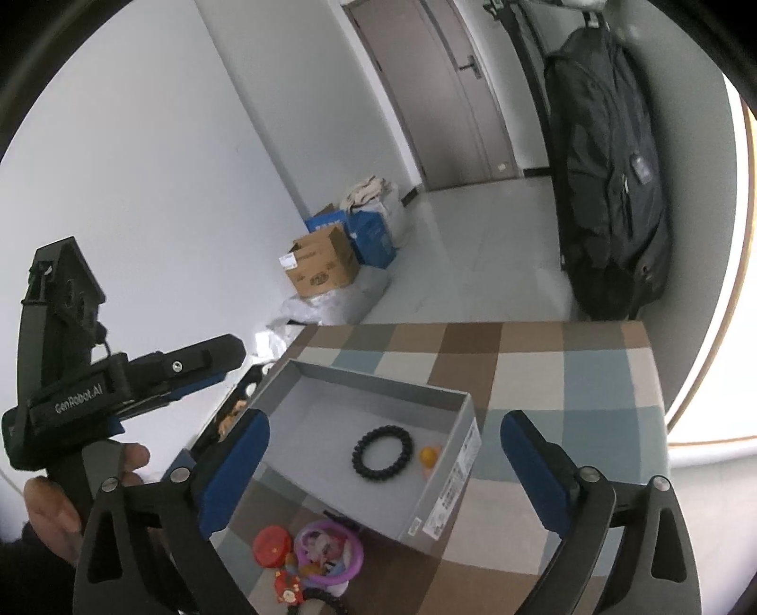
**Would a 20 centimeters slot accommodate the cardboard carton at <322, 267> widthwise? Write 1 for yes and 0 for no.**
0

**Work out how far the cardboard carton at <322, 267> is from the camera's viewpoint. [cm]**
115.3 centimeters

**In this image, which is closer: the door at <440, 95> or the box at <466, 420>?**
the box

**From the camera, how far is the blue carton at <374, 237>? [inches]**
54.2 inches

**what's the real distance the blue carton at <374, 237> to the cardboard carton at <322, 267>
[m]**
0.357 meters

